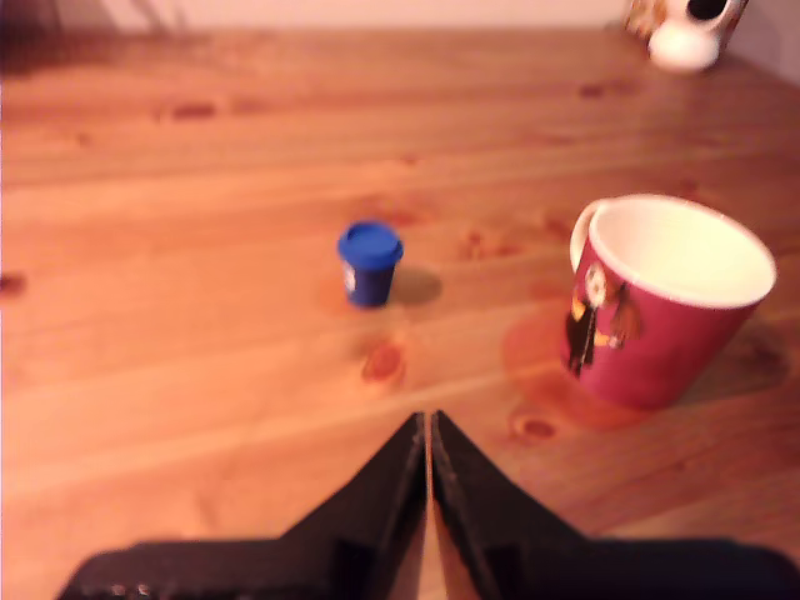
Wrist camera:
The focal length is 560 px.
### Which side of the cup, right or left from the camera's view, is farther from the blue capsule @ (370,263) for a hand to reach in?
Right

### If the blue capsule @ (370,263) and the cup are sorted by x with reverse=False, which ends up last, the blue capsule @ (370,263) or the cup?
The cup

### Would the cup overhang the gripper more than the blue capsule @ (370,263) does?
Yes

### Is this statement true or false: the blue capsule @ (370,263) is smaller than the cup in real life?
True

